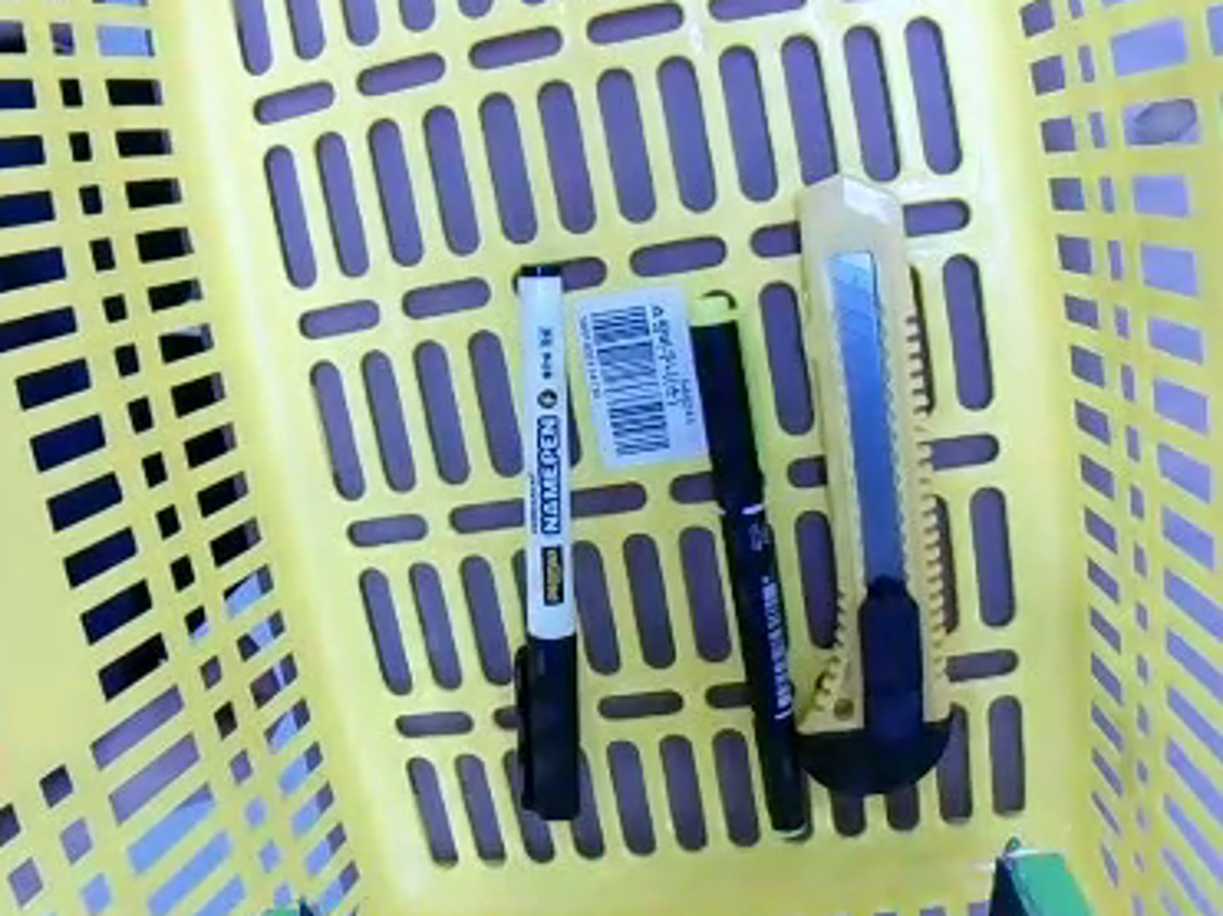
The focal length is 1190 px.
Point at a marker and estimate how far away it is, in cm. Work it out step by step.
Position in the image: (548, 729)
Endpoints: (533, 269), (551, 819)
Apparent span = √((551 − 533)² + (819 − 269)²) = 550 px
Actual span ≈ 13.8 cm
Distance from the camera = focal length × actual span / apparent span = 1190 × 13.8 / 550 = 29.9 cm
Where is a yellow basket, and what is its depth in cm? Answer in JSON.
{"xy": [67, 136], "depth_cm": 23.2}
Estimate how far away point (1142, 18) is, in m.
0.171
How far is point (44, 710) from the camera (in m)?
0.218
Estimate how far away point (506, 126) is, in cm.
26.8
